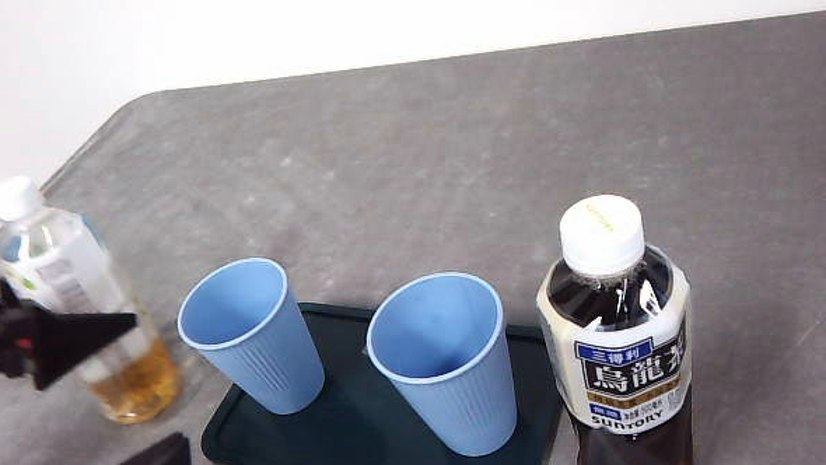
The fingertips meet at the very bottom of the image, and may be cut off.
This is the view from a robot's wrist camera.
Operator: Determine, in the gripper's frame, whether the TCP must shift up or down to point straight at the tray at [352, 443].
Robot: down
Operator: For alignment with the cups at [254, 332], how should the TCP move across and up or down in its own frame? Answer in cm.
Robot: 8.9 to the left / 9.8 down
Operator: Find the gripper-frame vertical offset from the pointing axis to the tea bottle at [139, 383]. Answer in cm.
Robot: 17.6 down
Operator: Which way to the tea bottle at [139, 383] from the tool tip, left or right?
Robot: left
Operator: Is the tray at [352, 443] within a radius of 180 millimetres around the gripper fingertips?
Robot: nope
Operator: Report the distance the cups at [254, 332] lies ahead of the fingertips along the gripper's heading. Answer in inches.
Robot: 10.8
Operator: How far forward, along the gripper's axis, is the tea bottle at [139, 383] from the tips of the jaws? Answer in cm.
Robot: 34.8
